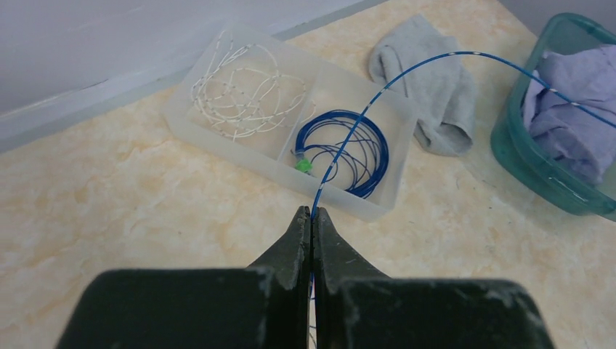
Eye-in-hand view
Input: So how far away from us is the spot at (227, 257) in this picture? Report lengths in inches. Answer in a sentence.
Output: The estimated depth of the spot at (227, 257) from the camera is 14.1 inches.
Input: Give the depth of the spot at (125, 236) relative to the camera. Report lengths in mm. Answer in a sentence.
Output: In camera coordinates, the spot at (125, 236) has a depth of 345 millimetres.
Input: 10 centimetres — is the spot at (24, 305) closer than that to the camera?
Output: no
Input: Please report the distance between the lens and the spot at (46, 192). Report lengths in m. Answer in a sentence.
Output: Relative to the camera, the spot at (46, 192) sits at a depth of 0.347 metres.
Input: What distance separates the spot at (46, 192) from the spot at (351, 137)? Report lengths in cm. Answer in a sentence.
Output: The spot at (46, 192) and the spot at (351, 137) sit about 37.6 centimetres from each other.
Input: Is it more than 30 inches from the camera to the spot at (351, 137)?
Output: no
